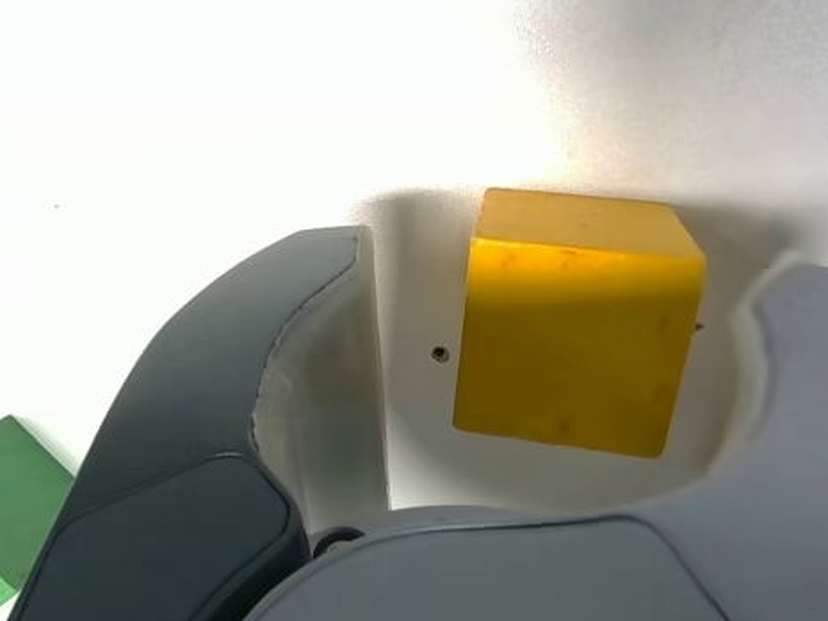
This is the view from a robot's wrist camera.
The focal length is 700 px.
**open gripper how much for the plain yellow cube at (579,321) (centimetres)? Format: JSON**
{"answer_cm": 4.2}

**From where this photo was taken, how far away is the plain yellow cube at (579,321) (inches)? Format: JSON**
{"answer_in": 5.1}

